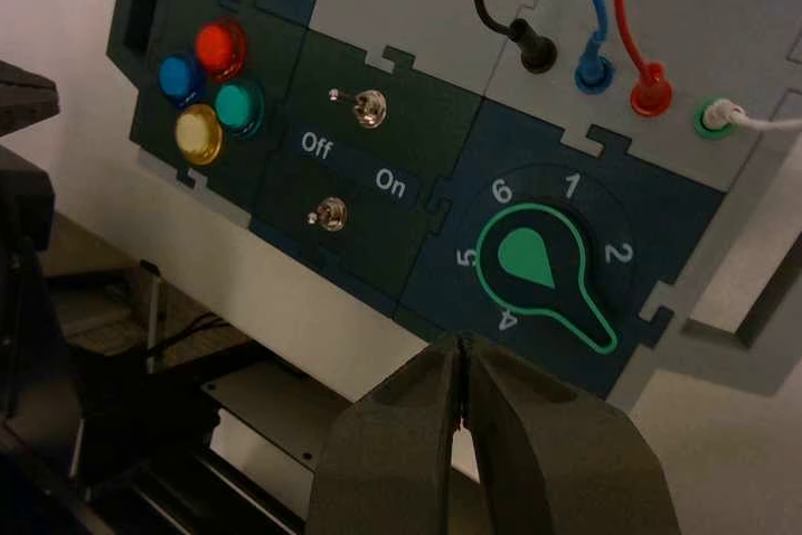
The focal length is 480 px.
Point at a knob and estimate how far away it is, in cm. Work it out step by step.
Location: (528, 259)
Edge pixels: (537, 315), (578, 227)
Size in pixels = sqrt((578 - 537)**2 + (315 - 227)**2) = 97 px
Real size ~ 3.6 cm
Distance = focal length * real size / size in pixels = 480 * 3.6 / 97 = 17.8 cm
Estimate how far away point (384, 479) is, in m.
0.07
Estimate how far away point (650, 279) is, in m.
0.18
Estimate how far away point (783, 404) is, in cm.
23.6
